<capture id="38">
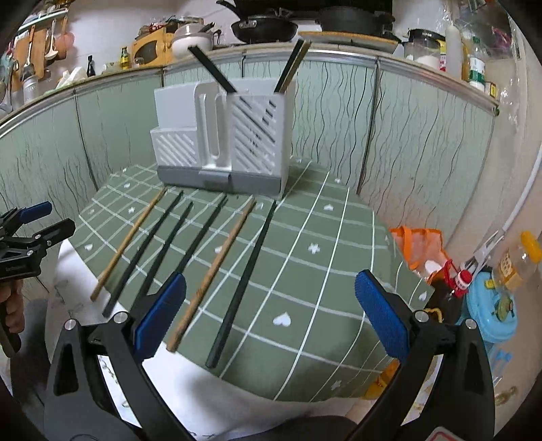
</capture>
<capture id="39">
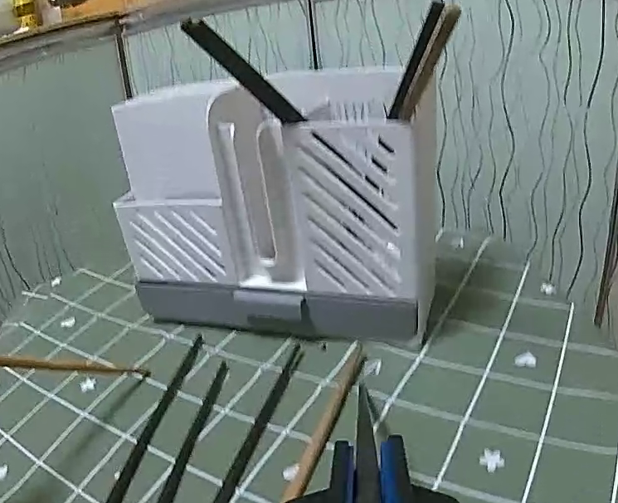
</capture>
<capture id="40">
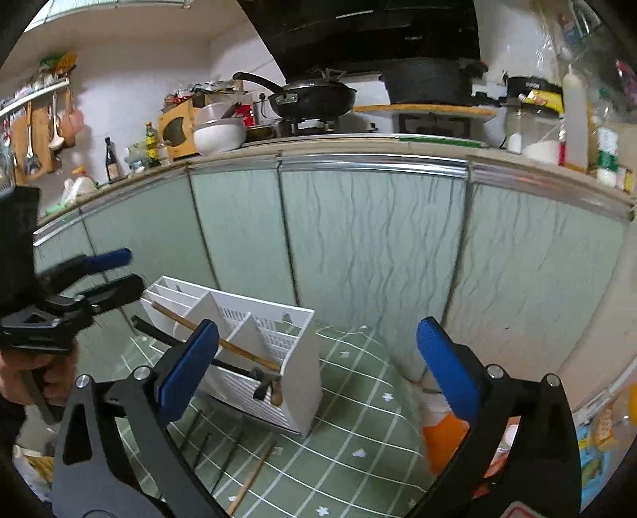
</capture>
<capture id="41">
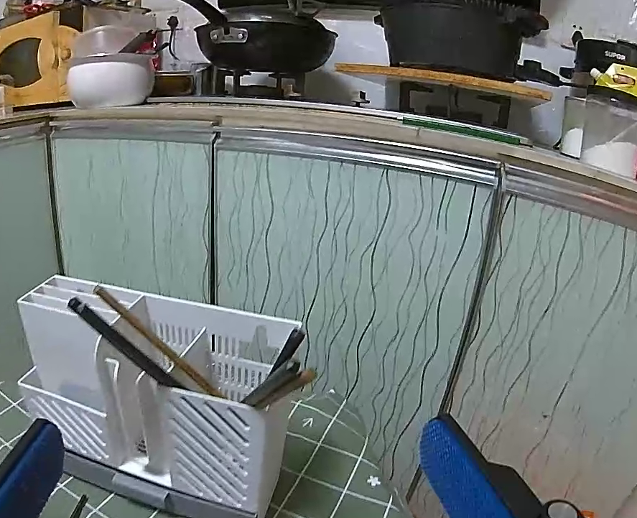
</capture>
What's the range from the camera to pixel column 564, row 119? ~64.4cm
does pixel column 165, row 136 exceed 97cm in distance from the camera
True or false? false
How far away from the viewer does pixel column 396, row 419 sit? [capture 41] ~73.1cm
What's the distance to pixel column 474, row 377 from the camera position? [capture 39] ~32.1cm
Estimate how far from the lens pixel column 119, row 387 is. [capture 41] ~29.5cm
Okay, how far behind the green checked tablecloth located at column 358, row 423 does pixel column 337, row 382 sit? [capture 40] ~6.8cm
